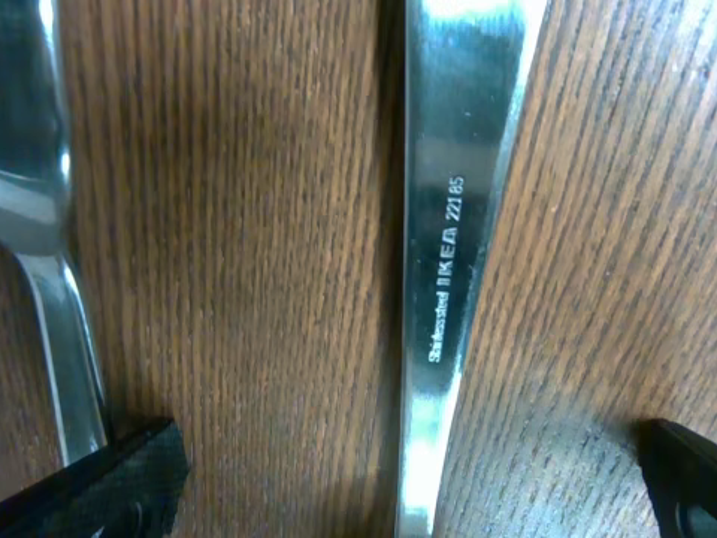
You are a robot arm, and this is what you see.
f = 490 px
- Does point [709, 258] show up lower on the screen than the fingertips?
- nope
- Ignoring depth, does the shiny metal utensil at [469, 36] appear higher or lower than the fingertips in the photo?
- higher
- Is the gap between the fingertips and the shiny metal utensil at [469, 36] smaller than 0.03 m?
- nope
